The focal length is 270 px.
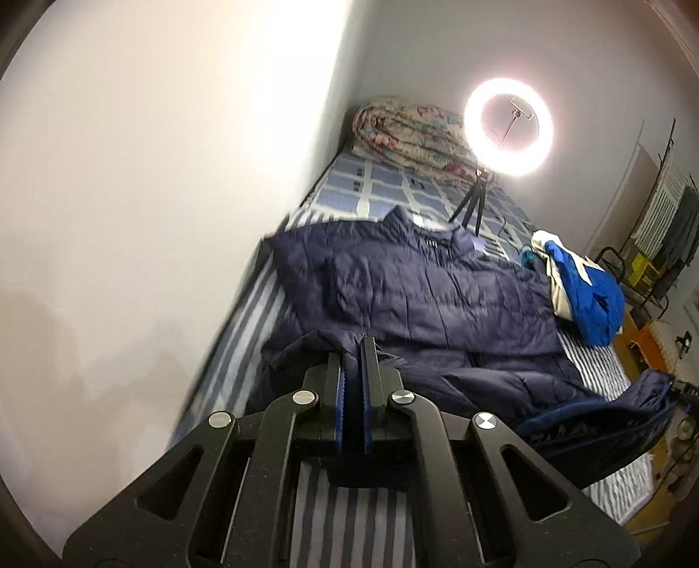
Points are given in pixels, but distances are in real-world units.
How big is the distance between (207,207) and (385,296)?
273 millimetres

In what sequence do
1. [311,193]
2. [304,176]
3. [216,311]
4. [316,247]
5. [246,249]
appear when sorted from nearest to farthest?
[216,311]
[246,249]
[316,247]
[304,176]
[311,193]

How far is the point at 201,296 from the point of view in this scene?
0.847 ft

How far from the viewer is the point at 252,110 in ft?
0.79

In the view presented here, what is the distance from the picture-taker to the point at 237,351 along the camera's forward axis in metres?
0.30

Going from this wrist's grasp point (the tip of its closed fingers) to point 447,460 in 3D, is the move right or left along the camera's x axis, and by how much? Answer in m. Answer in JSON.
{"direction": "right", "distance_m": 0.023}

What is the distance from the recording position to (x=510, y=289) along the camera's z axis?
49.0 cm

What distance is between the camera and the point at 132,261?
5.33 inches

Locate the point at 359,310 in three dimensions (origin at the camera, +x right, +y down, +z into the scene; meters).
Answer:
(0.013, 0.042, 0.363)

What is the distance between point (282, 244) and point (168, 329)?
256mm

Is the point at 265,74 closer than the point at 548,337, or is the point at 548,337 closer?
the point at 265,74

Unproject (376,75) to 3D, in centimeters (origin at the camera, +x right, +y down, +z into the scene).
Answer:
(14.1, -108.9, 112.2)

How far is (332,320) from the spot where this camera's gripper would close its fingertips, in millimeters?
213

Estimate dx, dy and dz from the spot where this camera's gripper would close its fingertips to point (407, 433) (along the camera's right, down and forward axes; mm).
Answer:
(16, 8, -65)

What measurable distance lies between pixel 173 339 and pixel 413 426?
0.776ft

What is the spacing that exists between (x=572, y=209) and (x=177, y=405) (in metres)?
2.34

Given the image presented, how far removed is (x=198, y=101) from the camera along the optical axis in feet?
0.48

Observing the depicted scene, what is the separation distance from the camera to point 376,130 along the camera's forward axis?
95.8cm

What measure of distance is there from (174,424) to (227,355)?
0.11 meters

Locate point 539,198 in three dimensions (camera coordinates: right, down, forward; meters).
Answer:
(1.322, -0.568, 1.466)

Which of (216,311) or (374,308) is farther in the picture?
(374,308)

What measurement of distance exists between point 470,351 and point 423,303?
10.7 centimetres

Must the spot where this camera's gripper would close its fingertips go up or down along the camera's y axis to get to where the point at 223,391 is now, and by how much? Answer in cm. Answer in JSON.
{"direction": "down", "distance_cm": 9.1}

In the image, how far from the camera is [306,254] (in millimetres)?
426

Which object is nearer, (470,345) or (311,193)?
(470,345)

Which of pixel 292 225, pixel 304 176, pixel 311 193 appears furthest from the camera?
pixel 311 193

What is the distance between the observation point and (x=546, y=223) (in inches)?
62.18
